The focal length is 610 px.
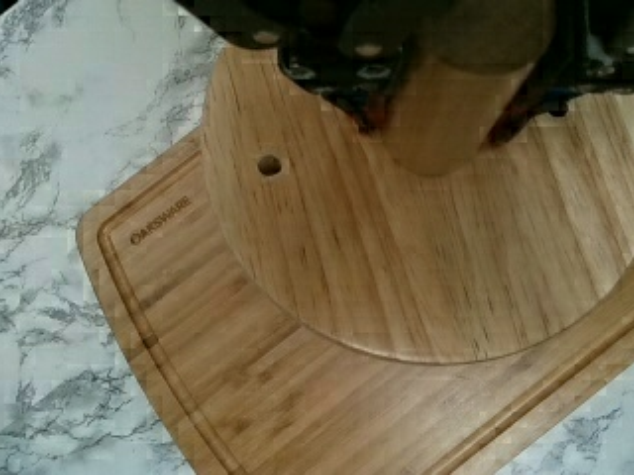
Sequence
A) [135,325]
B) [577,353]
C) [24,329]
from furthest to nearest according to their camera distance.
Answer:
[24,329] → [135,325] → [577,353]

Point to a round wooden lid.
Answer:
[432, 258]

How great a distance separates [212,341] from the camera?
0.398 meters

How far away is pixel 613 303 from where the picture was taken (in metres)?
0.375

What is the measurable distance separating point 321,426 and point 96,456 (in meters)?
0.158

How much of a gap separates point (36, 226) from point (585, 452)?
40.5cm

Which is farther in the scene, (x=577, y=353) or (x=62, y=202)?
(x=62, y=202)

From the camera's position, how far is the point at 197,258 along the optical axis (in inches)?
16.22

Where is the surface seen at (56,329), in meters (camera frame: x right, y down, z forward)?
(-0.185, 0.065, 0.438)

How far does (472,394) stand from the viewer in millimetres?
368

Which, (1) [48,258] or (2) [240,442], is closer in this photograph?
(2) [240,442]

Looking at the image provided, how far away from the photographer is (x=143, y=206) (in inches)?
16.86

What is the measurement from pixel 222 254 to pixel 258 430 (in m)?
0.115

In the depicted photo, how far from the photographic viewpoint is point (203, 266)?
1.345ft

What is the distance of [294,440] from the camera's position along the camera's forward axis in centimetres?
37.5

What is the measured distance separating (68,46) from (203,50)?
4.46 inches

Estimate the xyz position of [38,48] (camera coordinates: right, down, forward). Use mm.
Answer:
(-224, -152, 493)

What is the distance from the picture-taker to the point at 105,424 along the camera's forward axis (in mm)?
416
